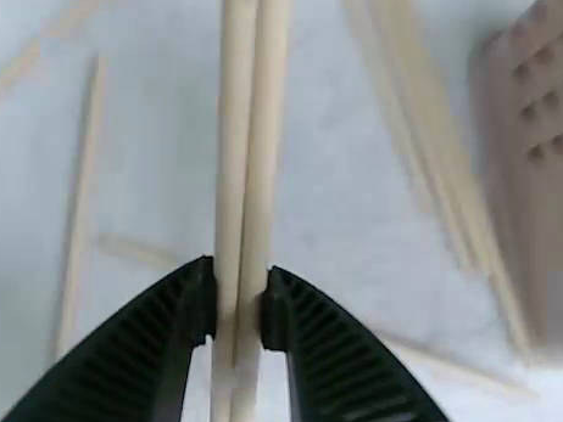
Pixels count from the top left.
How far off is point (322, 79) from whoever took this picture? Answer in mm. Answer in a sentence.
Relative to the camera, point (322, 79) sits at a depth of 245 millimetres.
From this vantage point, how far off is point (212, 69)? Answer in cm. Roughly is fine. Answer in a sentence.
Point (212, 69) is at a depth of 24 centimetres.
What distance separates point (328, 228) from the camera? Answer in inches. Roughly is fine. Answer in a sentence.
The range from the camera to point (328, 228) is 9 inches.
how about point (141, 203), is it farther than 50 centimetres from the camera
No.
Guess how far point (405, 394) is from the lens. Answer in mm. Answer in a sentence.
The distance from the camera to point (405, 394) is 92 millimetres.
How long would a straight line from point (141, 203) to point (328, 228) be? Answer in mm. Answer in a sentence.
A string stretched from point (141, 203) to point (328, 228) would measure 81 millimetres.
